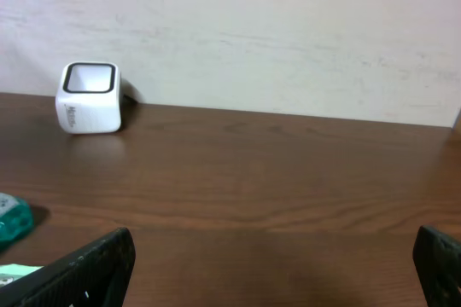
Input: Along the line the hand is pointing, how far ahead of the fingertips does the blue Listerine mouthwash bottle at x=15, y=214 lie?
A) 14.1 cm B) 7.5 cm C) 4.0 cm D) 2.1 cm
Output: A
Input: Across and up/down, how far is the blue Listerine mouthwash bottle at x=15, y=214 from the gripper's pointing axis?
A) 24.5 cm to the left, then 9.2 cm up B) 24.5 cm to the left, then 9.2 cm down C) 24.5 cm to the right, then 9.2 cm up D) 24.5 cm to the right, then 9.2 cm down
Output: B
